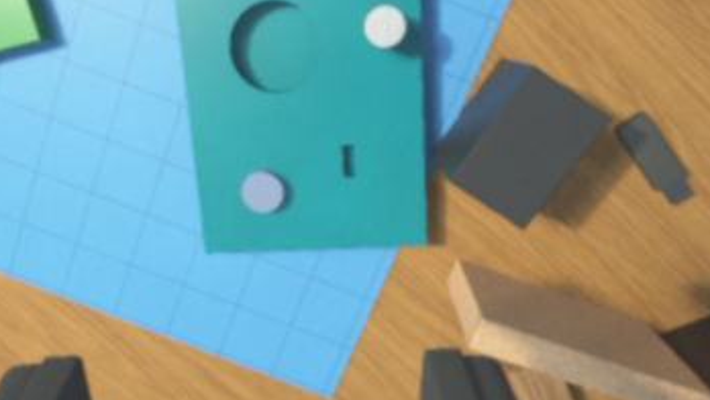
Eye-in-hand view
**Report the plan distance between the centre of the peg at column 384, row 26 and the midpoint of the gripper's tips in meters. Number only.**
0.070

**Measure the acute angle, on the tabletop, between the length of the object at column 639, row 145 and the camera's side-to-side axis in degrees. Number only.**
53

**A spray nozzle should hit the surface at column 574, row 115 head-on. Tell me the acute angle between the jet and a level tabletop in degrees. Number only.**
90

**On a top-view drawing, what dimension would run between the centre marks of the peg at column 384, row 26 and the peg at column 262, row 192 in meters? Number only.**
0.103

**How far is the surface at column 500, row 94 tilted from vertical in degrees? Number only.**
1

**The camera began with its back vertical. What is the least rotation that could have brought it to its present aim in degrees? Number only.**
73

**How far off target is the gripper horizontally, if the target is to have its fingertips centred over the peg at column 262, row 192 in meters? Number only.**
0.036

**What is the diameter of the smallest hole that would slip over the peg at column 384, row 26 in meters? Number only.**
0.018

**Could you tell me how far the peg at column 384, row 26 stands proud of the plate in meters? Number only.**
0.021

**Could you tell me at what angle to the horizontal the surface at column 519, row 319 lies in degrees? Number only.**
90

